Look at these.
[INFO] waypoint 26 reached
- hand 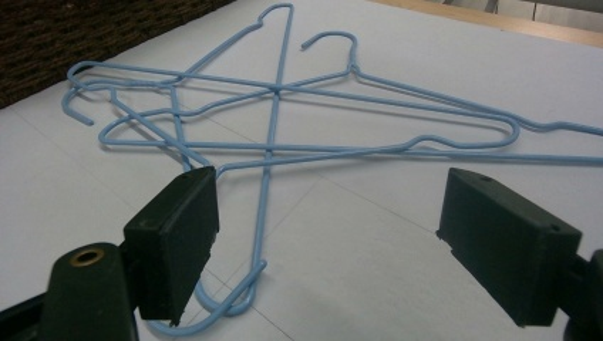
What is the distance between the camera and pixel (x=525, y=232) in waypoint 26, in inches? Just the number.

2.6

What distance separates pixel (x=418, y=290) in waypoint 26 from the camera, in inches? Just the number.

6.1

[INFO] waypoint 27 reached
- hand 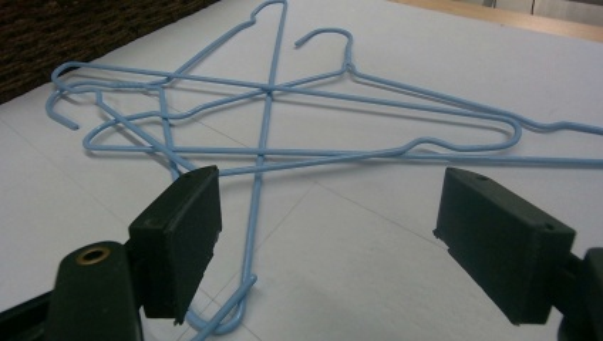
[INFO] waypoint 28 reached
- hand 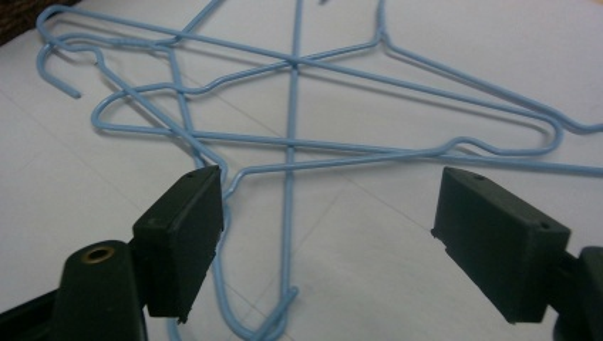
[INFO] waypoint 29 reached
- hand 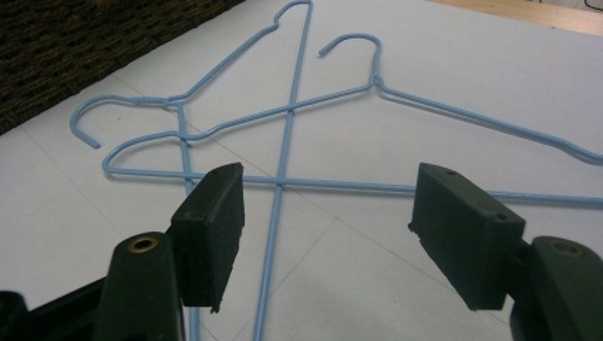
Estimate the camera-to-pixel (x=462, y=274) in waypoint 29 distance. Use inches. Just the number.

3.0

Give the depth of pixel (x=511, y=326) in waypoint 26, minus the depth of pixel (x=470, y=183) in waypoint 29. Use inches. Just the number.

2.3

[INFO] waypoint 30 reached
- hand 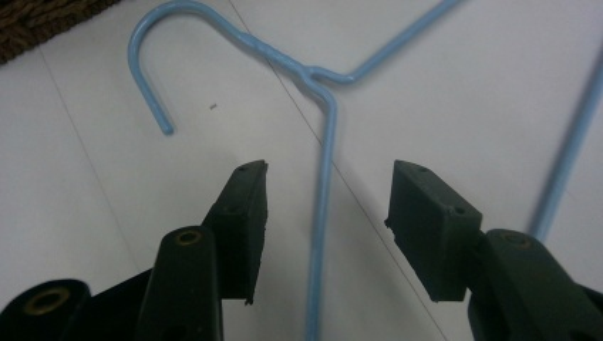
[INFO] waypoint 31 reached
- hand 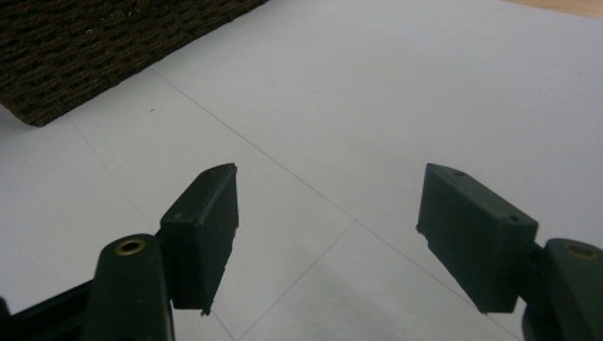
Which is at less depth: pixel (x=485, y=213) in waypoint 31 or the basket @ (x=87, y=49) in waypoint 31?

pixel (x=485, y=213) in waypoint 31

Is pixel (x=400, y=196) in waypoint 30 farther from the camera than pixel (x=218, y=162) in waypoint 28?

no

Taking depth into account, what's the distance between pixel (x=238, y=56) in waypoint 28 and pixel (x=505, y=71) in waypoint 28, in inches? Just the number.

8.5

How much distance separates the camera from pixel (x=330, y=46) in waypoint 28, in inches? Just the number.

10.0

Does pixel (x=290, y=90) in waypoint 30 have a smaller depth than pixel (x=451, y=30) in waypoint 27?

yes

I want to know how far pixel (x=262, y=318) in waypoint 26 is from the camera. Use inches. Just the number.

5.9

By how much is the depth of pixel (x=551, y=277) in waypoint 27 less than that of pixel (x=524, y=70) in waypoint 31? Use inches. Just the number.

7.2

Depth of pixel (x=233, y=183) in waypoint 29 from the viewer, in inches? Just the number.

3.4

